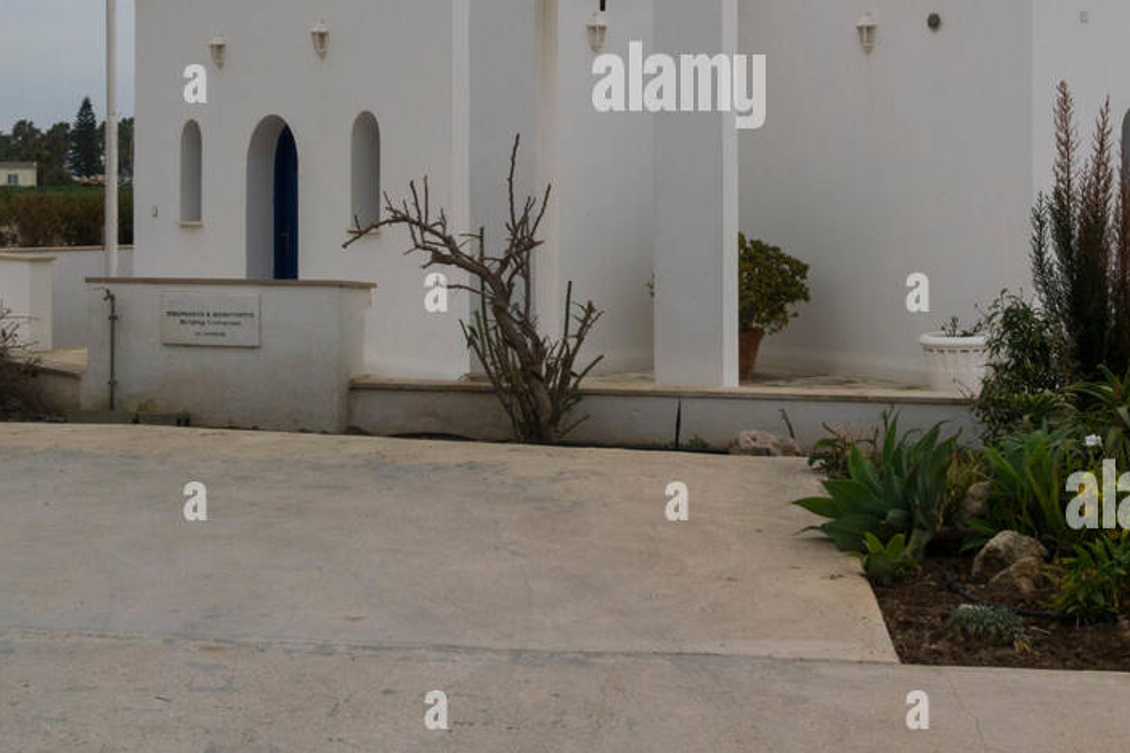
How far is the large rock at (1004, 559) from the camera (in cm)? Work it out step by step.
Edge pixels: (972, 572), (1045, 548)
Actual span ~ 34.1 cm
Apparent span = sqrt((1045 - 972)**2 + (572 - 548)**2) = 77 px
Focal length ~ 1700 px
Depth = focal length * actual span / apparent span = 1700 * 34.1 / 77 = 752.9 cm
